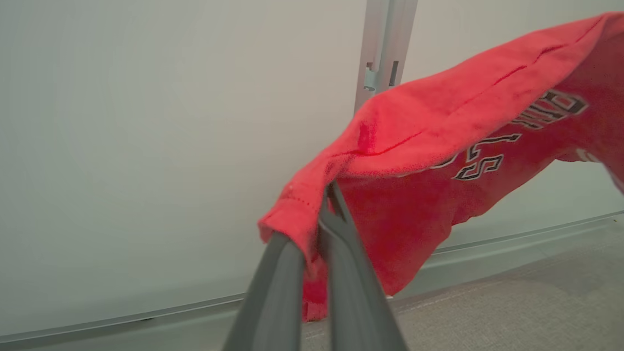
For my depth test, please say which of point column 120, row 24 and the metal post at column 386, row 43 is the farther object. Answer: the metal post at column 386, row 43
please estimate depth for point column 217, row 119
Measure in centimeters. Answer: about 33.0 cm
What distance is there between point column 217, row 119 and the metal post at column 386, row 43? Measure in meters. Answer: about 0.229 m
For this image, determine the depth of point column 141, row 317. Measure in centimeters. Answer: about 47.8 cm
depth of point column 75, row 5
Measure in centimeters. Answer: about 23.8 cm
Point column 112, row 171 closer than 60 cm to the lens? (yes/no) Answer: yes
